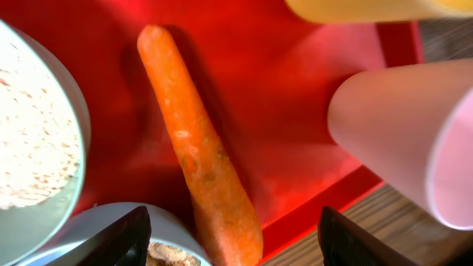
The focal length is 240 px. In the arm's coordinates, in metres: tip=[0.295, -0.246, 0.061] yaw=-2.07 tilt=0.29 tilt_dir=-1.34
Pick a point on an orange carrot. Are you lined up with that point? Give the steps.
Orange carrot: at (196, 148)
Spot straight below the gripper: (222, 183)
Error right in the picture ≈ -0.012 m
Error up in the picture ≈ 0.018 m
Picture right, in the arm's axes = (cos(yaw), sin(yaw)) = (cos(-2.07), sin(-2.07)) = (-0.479, -0.878)
Picture up, in the arm's axes = (-sin(yaw), cos(yaw)) = (0.878, -0.479)
Move = error right · picture right + error up · picture up = -0.012 · (-0.479, -0.878) + 0.018 · (0.878, -0.479) = (0.022, 0.002) m
Target = tip + move = (0.295, -0.246) + (0.022, 0.002) = (0.317, -0.244) m
Distance to move = √(0.022² + 0.002²) = 0.022 m
Lined up (within 0.02 m)? 0.022 ≥ 0.02, so no
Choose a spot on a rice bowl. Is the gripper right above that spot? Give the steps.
Rice bowl: at (29, 140)
Spot straight below the gripper: (222, 183)
Error right in the picture ≈ -0.096 m
Error up in the picture ≈ 0.020 m
Picture right, in the arm's axes = (cos(yaw), sin(yaw)) = (cos(-2.07), sin(-2.07)) = (-0.479, -0.878)
Picture up, in the arm's axes = (-sin(yaw), cos(yaw)) = (0.878, -0.479)
Move = error right · picture right + error up · picture up = -0.096 · (-0.479, -0.878) + 0.020 · (0.878, -0.479) = (0.064, 0.075) m
Target = tip + move = (0.295, -0.246) + (0.064, 0.075) = (0.359, -0.171) m
Distance to move = √(0.064² + 0.075²) = 0.099 m
Lined up (within 0.02 m)? 0.099 ≥ 0.02, so no
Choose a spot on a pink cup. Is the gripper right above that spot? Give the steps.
Pink cup: at (398, 133)
Spot straight below the gripper: (222, 183)
Error right in the picture ≈ 0.069 m
Error up in the picture ≈ 0.033 m
Picture right, in the arm's axes = (cos(yaw), sin(yaw)) = (cos(-2.07), sin(-2.07)) = (-0.479, -0.878)
Picture up, in the arm's axes = (-sin(yaw), cos(yaw)) = (0.878, -0.479)
Move = error right · picture right + error up · picture up = 0.069 · (-0.479, -0.878) + 0.033 · (0.878, -0.479) = (-0.004, -0.076) m
Target = tip + move = (0.295, -0.246) + (-0.004, -0.076) = (0.291, -0.322) m
Distance to move = √((-0.004)² + (-0.076)²) = 0.076 m
Lined up (within 0.02 m)? 0.076 ≥ 0.02, so no
